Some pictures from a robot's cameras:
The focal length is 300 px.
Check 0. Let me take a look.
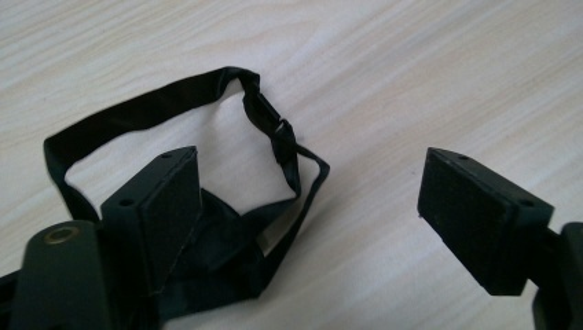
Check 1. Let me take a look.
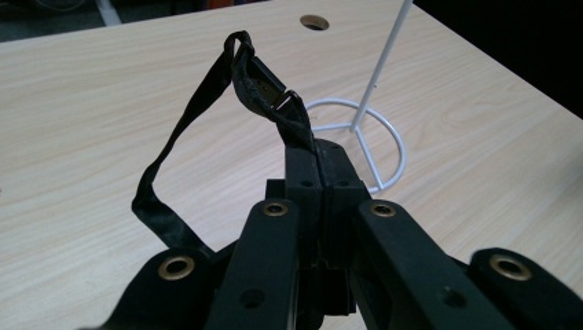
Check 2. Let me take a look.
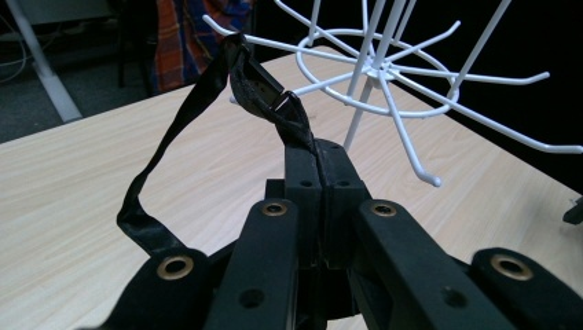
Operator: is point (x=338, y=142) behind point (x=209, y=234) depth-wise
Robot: yes
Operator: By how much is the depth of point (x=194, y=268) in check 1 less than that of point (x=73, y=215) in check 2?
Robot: 240 mm
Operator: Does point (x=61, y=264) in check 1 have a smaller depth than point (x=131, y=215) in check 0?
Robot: no
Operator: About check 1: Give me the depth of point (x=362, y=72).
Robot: roughly 434 mm
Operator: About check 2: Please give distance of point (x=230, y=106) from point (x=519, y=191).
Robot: roughly 457 mm
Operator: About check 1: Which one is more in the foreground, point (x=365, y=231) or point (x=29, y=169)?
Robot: point (x=365, y=231)
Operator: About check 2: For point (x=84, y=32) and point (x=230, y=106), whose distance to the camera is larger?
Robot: point (x=84, y=32)
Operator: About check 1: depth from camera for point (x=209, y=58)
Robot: roughly 394 mm
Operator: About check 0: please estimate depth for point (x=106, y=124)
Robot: roughly 153 mm
